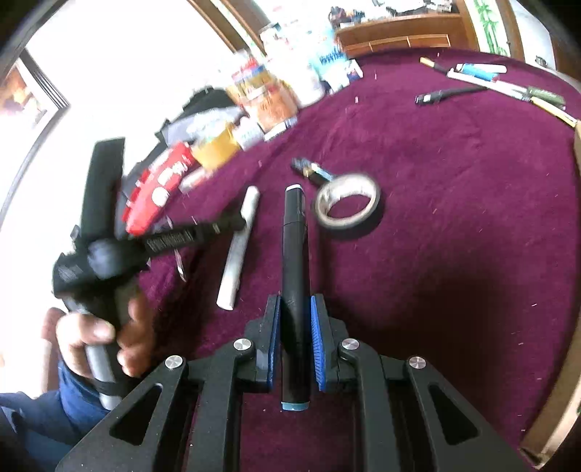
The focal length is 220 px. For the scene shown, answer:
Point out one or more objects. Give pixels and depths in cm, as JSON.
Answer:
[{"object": "black marker", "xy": [294, 254], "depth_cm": 13.0}]

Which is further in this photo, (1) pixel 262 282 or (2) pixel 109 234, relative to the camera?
(1) pixel 262 282

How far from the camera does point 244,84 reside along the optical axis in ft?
0.95

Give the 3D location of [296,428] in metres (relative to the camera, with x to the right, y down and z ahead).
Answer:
(0.003, 0.114, 0.105)

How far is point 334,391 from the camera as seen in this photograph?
2.59 inches

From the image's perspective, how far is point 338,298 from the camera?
14.5 centimetres

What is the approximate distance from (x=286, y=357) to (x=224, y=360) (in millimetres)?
42

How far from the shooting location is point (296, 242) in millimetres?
135

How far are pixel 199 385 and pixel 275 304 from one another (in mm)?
54

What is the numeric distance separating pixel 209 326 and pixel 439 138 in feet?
0.96

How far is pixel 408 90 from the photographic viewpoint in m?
0.24

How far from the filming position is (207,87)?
4.033ft

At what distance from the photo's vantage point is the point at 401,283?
0.13m

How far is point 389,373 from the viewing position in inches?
2.50

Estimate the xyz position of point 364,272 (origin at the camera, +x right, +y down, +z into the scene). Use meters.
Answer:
(0.049, 0.018, 0.145)

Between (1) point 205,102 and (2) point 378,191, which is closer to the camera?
(2) point 378,191

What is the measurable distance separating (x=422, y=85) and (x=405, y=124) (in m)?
0.14

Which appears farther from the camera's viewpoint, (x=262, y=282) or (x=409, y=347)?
(x=262, y=282)
